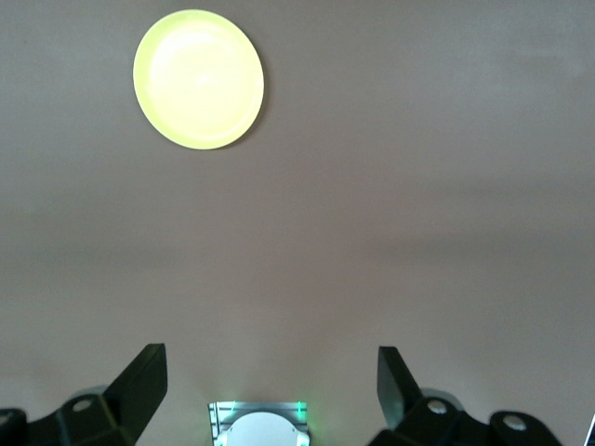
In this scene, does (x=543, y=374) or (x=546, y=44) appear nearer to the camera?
(x=546, y=44)

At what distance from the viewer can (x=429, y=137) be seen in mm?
547

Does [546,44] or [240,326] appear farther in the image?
[240,326]

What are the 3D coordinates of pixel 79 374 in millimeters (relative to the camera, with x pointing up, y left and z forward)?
(-293, 429, 693)

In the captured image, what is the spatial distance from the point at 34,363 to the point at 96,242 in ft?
0.99

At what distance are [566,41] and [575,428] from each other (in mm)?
733

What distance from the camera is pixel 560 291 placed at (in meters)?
0.63

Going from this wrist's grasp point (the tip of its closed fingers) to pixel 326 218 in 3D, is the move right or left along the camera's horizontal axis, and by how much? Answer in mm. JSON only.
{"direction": "right", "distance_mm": 55}

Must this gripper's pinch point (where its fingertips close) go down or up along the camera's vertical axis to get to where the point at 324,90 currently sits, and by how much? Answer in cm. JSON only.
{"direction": "up", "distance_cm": 25.7}

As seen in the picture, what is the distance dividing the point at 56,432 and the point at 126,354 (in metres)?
0.66

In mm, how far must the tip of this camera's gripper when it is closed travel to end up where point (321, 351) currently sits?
542

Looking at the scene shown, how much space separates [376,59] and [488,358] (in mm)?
571

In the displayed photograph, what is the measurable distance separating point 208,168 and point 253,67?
0.17 m

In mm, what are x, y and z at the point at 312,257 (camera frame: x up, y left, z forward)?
(-57, -22, 612)

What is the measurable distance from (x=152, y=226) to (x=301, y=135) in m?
0.29

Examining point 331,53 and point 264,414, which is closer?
point 331,53

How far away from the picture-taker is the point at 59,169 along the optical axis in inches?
22.29

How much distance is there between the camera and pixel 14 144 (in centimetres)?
55.4

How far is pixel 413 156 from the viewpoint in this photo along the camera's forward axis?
55.7 cm

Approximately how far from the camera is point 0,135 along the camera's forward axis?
0.55m

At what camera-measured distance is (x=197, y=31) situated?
19.56 inches

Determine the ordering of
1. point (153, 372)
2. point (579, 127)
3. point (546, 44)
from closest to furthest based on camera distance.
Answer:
1. point (153, 372)
2. point (546, 44)
3. point (579, 127)

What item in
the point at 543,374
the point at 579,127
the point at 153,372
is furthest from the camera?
the point at 543,374

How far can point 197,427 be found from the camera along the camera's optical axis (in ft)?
2.41

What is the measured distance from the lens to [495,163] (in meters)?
0.56

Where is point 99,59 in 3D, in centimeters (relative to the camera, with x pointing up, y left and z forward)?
(23.8, 29.1, 51.6)

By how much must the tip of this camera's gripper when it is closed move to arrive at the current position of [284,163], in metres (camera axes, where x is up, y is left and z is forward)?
(0.154, 0.012, 0.399)
